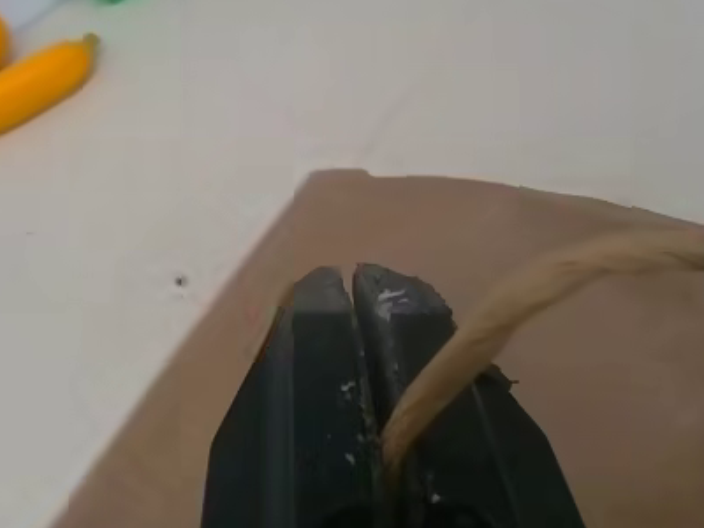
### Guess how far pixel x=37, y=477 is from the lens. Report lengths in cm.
Pixel x=37, y=477 sits about 29.6 cm away.

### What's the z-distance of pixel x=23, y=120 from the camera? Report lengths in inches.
That's 19.8 in.

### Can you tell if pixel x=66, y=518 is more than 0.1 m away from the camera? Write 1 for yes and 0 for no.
1

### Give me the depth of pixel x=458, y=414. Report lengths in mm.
I'd say 66 mm.

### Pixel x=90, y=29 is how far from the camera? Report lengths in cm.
It's roughly 59.5 cm from the lens.

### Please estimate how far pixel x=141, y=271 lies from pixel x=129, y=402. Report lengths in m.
It comes to 0.082 m.

